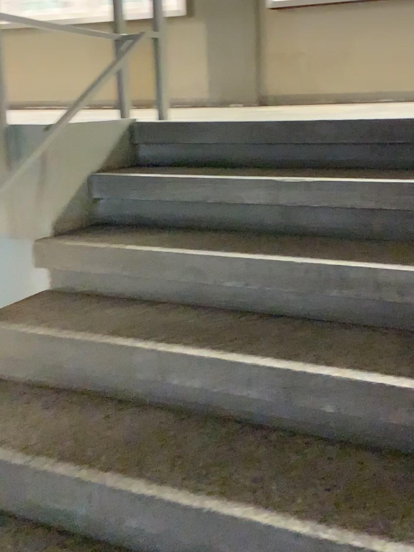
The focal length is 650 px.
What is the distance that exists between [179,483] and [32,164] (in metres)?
1.01

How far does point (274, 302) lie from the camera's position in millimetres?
1682

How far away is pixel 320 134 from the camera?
7.23ft

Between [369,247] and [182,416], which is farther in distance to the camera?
[369,247]

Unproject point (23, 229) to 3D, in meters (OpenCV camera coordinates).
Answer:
(-0.55, -0.14, 1.95)

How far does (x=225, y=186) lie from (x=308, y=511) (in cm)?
106

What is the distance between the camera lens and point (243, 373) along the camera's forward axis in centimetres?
143

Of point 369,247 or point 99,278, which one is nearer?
point 369,247

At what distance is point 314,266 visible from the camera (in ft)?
5.21

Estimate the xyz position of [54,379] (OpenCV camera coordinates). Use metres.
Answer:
(-0.40, 0.27, 1.75)

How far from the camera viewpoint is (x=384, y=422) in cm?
134

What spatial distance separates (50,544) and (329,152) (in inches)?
55.4

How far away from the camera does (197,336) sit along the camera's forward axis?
1.61 m

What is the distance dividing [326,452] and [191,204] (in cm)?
93

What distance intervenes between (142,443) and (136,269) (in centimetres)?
55

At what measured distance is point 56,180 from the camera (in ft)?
6.64

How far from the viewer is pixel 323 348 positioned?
1486 mm

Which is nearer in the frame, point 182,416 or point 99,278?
point 182,416

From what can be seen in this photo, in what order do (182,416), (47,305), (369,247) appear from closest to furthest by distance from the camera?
(182,416)
(369,247)
(47,305)

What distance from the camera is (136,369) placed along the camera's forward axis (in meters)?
1.58

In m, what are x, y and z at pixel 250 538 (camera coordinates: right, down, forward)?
(0.08, 0.46, 1.19)

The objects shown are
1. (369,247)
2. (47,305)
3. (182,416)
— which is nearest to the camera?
(182,416)

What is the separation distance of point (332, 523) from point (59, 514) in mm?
586
